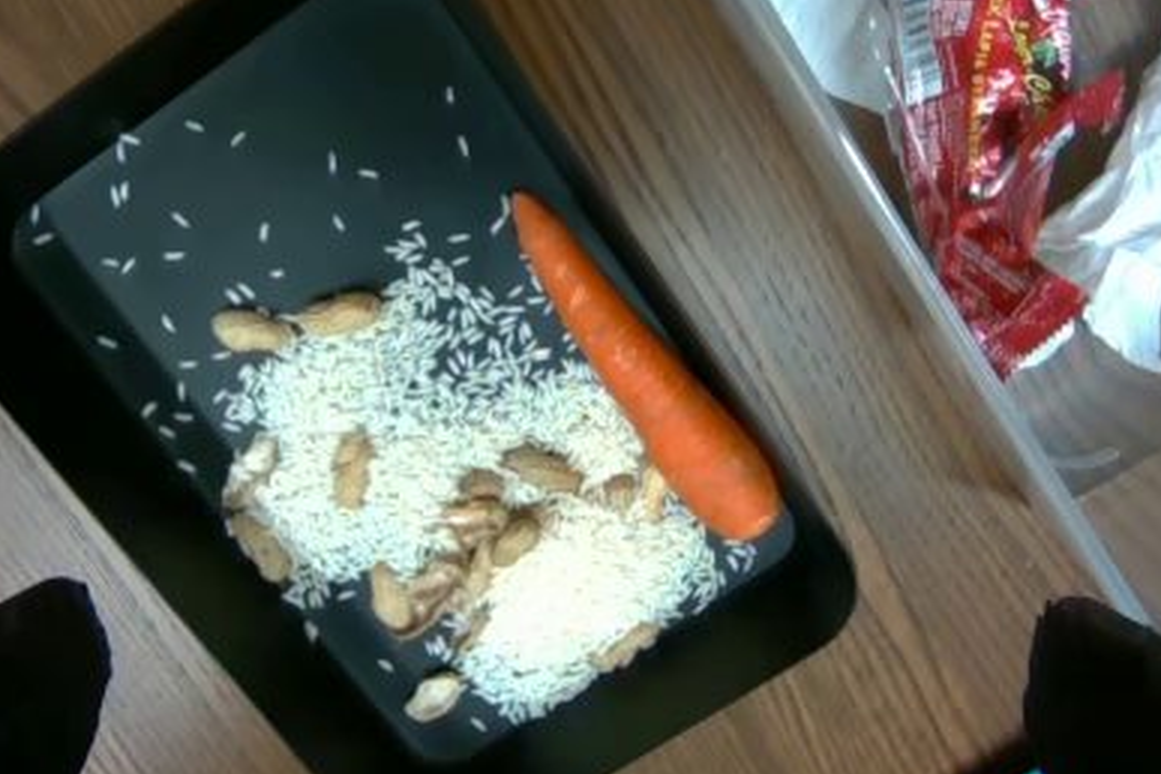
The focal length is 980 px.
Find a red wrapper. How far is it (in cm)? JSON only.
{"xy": [988, 82], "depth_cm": 29.1}
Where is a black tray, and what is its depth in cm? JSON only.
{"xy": [148, 139], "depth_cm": 31.7}
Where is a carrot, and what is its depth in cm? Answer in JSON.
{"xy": [643, 379], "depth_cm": 31.4}
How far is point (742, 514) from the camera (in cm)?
31.4
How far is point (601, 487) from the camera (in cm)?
33.7
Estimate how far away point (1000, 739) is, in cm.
36.6
